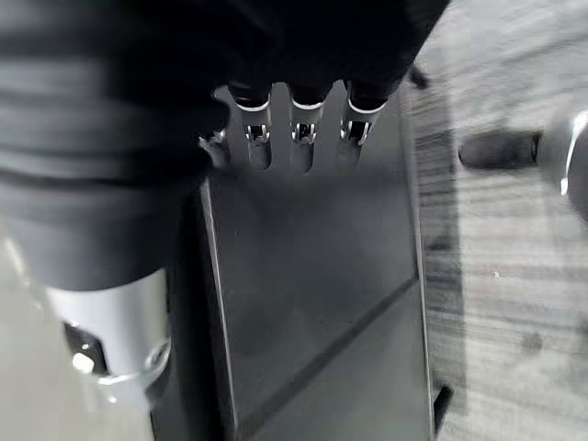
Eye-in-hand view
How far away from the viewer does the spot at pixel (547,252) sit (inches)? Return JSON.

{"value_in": 19.5}

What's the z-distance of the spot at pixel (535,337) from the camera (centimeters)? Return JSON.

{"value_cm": 52.6}

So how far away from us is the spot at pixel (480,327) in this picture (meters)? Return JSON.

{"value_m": 0.583}

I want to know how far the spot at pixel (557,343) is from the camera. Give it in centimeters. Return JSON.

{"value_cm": 50.6}

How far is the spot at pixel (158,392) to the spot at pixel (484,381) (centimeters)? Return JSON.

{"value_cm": 72.4}

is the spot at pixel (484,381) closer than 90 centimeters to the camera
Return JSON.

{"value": true}

